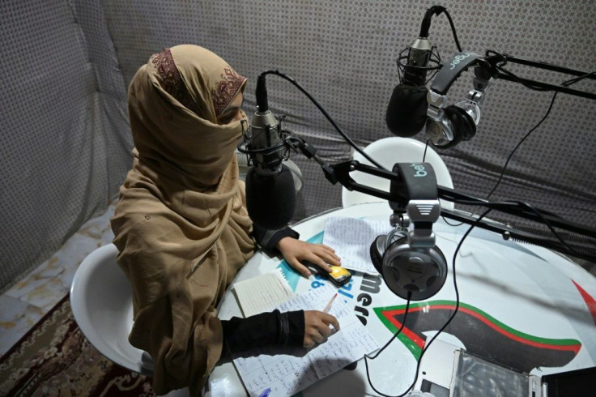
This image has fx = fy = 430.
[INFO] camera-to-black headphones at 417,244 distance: 59.4cm
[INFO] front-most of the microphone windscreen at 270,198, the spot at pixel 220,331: the microphone windscreen at 270,198
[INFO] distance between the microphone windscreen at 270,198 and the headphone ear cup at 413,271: 24.1cm
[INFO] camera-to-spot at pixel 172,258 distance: 87.3cm
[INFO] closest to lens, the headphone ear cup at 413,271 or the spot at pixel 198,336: the headphone ear cup at 413,271
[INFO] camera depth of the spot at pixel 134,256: 84.0cm
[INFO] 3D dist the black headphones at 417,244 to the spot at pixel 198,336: 52.3cm
